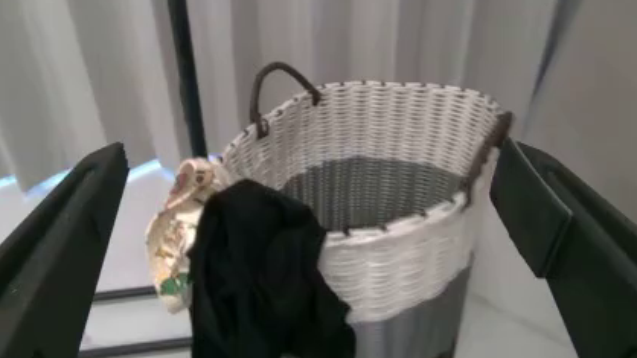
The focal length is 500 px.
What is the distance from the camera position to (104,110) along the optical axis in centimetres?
123.6

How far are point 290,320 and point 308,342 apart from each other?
0.056m

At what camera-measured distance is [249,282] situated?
458 millimetres

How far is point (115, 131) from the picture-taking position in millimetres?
1274

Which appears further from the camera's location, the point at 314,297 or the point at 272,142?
the point at 272,142

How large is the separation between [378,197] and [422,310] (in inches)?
13.76

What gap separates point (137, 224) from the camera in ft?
3.840

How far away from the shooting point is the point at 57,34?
1.116 meters

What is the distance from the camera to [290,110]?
2.465ft

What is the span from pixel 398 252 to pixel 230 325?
0.186 m

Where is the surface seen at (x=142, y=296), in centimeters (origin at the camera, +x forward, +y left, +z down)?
(99.8, 36.8, 24.4)

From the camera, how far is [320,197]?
90.7cm

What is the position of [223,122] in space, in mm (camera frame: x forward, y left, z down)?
(1314, 261, -154)

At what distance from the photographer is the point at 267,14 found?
1.202m

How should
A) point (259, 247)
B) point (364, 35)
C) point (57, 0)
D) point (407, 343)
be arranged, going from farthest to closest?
point (364, 35)
point (57, 0)
point (407, 343)
point (259, 247)

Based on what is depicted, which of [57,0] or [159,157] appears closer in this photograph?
[57,0]

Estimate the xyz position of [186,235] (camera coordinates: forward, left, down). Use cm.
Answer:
(53.0, 14.6, 6.1)

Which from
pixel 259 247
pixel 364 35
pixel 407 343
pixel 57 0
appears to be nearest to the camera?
pixel 259 247

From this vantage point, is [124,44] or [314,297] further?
[124,44]

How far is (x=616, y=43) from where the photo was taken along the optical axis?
1174 mm

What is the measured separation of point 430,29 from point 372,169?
23.01 inches

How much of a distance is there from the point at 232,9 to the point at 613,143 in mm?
943

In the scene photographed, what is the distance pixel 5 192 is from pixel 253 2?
0.825m
